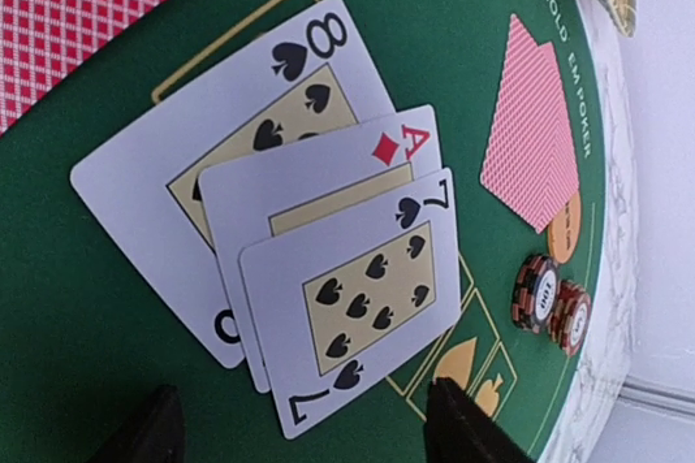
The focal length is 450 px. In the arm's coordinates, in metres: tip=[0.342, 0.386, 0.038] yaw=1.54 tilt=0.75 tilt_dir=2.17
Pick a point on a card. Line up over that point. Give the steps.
Card: at (354, 290)
Going straight down, the gripper lands at: (257, 374)
Offset right in the picture ≈ 0.034 m
Offset up in the picture ≈ 0.017 m
Picture right, in the arm's axes = (cos(yaw), sin(yaw)) = (cos(1.54), sin(1.54)) = (0.031, 1.000)
Picture up, in the arm's axes = (-sin(yaw), cos(yaw)) = (-1.000, 0.031)
Move = offset right · picture right + offset up · picture up = 0.034 · (0.031, 1.000) + 0.017 · (-1.000, 0.031) = (-0.016, 0.035) m
New position = tip + move = (0.342, 0.386) + (-0.016, 0.035) = (0.326, 0.421) m
Length of the move = √((-0.016)² + 0.035²) = 0.038 m
Lined up before moving (within 0.02 m)? 0.038 ≥ 0.02, so no
